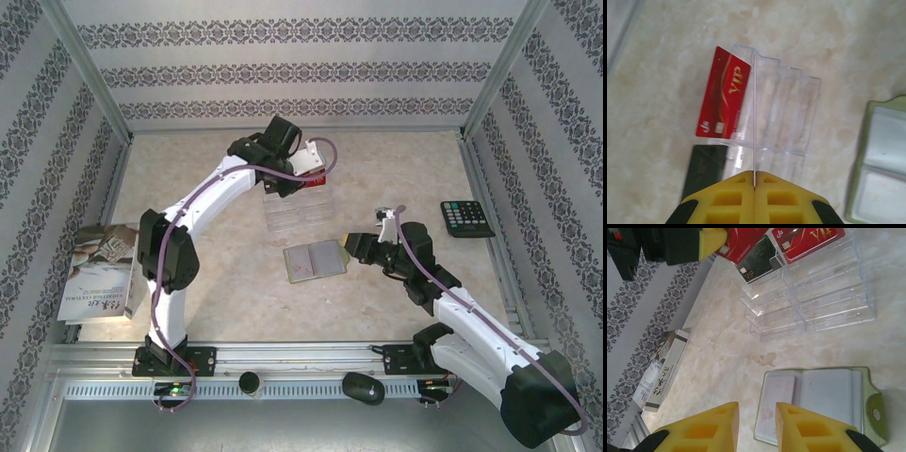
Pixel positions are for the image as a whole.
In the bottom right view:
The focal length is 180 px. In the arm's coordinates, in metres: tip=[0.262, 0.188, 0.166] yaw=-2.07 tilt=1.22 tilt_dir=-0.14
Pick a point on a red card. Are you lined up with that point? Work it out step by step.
Red card: at (742, 244)
Going straight down, the gripper lands at: (861, 441)
Offset right in the picture ≈ -0.013 m
Offset up in the picture ≈ 0.176 m
Picture right, in the arm's axes = (cos(yaw), sin(yaw)) = (cos(-2.07), sin(-2.07)) = (-0.479, -0.878)
Picture up, in the arm's axes = (-sin(yaw), cos(yaw)) = (0.878, -0.479)
Move = offset right × picture right + offset up × picture up = -0.013 × (-0.479, -0.878) + 0.176 × (0.878, -0.479) = (0.161, -0.073) m
Target = tip + move = (0.262, 0.188) + (0.161, -0.073) = (0.423, 0.115) m
Distance to move = √(0.161² + (-0.073)²) = 0.177 m
Lined up (within 0.02 m)? 0.177 ≥ 0.02, so no
